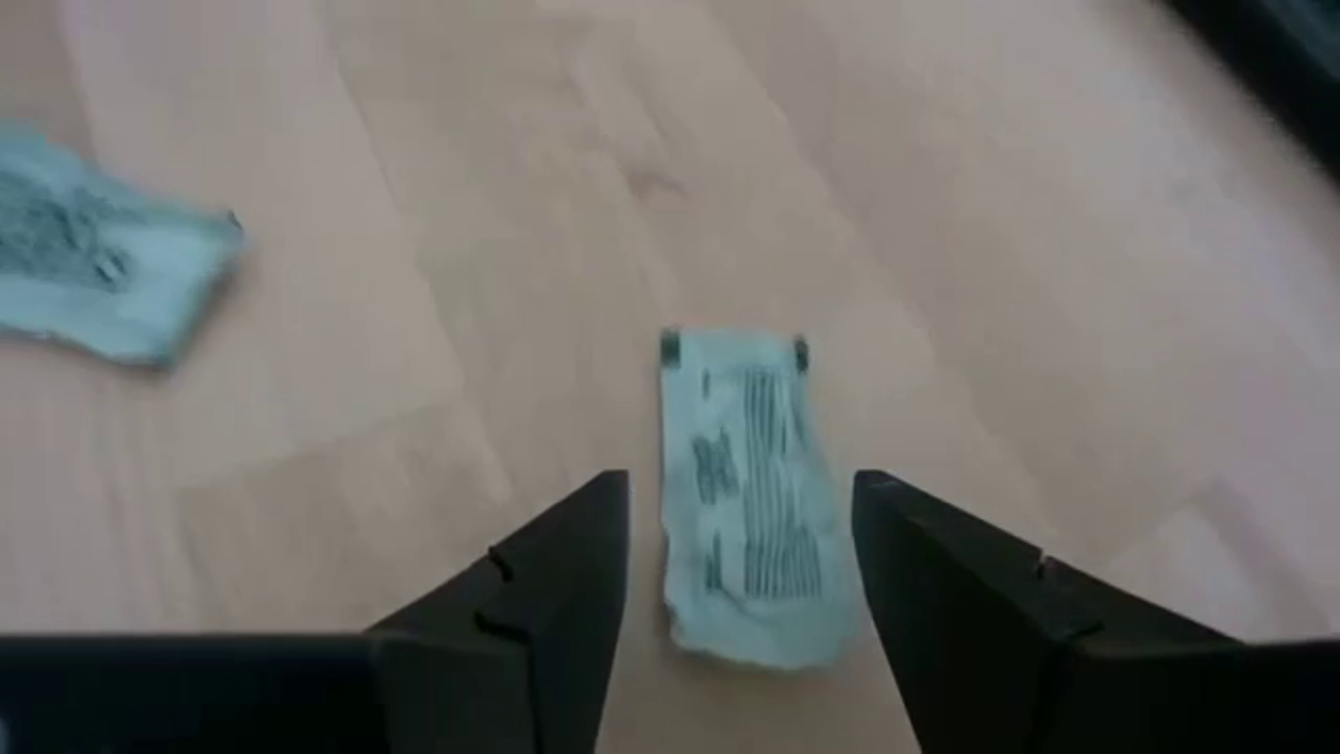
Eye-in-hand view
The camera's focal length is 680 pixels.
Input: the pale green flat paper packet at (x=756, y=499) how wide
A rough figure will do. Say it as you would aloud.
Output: three centimetres
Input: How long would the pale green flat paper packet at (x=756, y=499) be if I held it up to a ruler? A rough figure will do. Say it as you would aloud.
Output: six centimetres
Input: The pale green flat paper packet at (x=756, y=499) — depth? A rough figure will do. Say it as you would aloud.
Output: twelve centimetres
